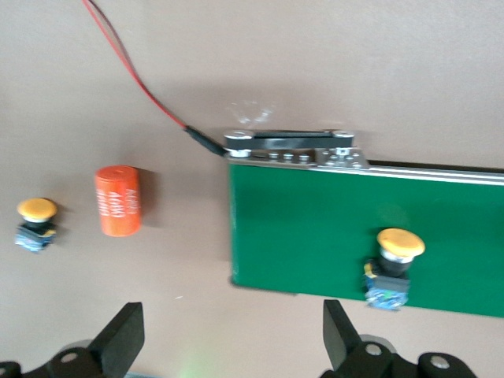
Which would leave more of the scene visible when the robot holds it up to its camera, the yellow-capped button located at 399,242 or the orange cylinder located at 118,194?
Options: the yellow-capped button | the orange cylinder
the yellow-capped button
When the wrist drifts right in the image from above the yellow-capped button located at 399,242, is it going away from or toward the orange cylinder located at 118,194?
Options: toward | away from
away from
If a label said the orange cylinder located at 118,194 is shorter than the yellow-capped button located at 399,242, would the label be inaccurate?
Options: no | yes
yes
If air were blown at the orange cylinder located at 118,194 from the photo's middle outward, which way would the orange cylinder located at 118,194 be pushed, left or right?
Options: right | left
left
